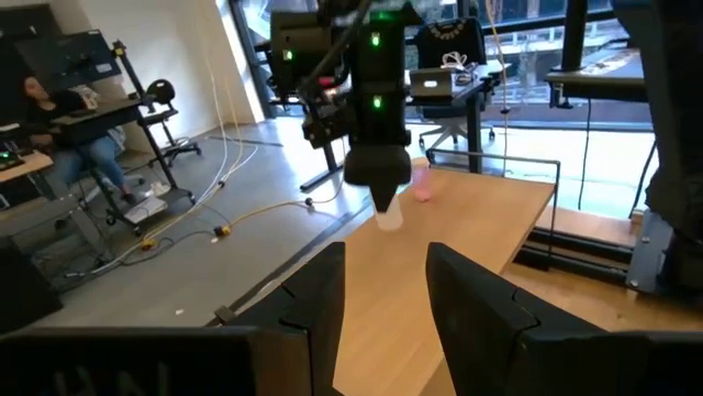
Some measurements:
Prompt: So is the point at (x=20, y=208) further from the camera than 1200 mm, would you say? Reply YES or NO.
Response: YES.

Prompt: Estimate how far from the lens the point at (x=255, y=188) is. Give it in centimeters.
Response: Looks like 327.9 cm.

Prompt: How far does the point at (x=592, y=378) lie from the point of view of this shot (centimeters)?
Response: Roughly 4.1 cm.

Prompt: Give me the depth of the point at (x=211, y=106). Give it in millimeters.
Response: 4843 mm.

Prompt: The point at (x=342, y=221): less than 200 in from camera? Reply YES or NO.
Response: YES.

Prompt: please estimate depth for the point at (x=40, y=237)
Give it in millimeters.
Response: Around 2366 mm.

